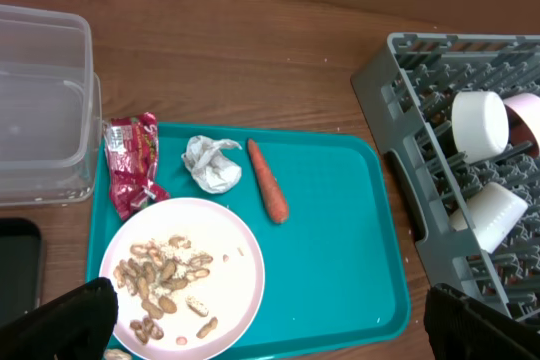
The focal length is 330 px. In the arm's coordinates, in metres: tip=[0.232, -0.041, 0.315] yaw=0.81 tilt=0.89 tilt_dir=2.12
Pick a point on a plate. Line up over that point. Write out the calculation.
Plate: at (192, 218)
Spot straight below the gripper: (186, 309)
Error right in the picture ≈ -0.005 m
Error up in the picture ≈ 0.107 m
Picture right, in the arm's axes = (cos(yaw), sin(yaw)) = (cos(0.81), sin(0.81)) = (0.689, 0.724)
Picture up, in the arm's axes = (-sin(yaw), cos(yaw)) = (-0.724, 0.689)
Move = error right · picture right + error up · picture up = -0.005 · (0.689, 0.724) + 0.107 · (-0.724, 0.689) = (-0.081, 0.070) m
Goal = tip + move = (0.232, -0.041) + (-0.081, 0.070) = (0.151, 0.029) m
Length of the move = √((-0.081)² + 0.070²) = 0.107 m
Lined up before the move (within 0.02 m)? 0.107 ≥ 0.02, so no
